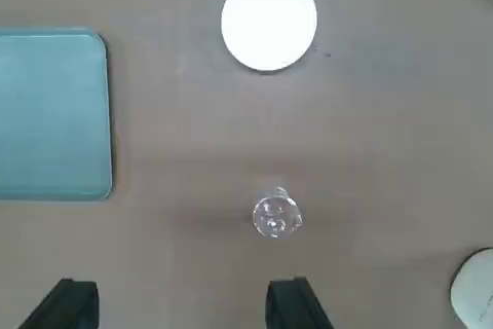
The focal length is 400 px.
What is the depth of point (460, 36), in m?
0.524
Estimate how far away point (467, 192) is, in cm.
56.3
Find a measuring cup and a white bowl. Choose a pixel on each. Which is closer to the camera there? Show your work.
Measuring cup: at (275, 217), depth ≈ 59.1 cm
White bowl: at (270, 22), depth ≈ 50.7 cm
Depths: 50.7 < 59.1
Closer to the camera: white bowl
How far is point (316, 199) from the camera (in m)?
0.581
